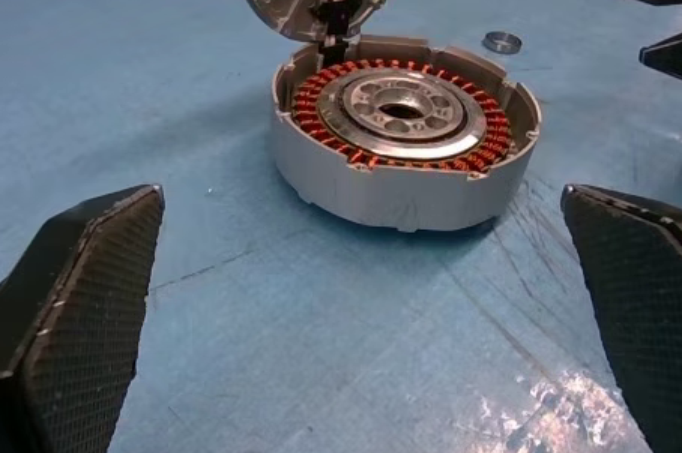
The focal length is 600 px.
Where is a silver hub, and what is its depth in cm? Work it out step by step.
Location: (394, 113)
Edge pixels: (318, 102), (485, 126)
Span in pixels = sqrt((485 - 318)^2 + (126 - 102)^2) = 169 px
Real span: about 6.0 cm
Distance = focal length * real span / span in pixels = 600 * 6.0 / 169 = 21.3 cm
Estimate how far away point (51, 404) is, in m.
0.062
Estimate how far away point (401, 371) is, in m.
0.157
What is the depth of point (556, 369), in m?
0.161
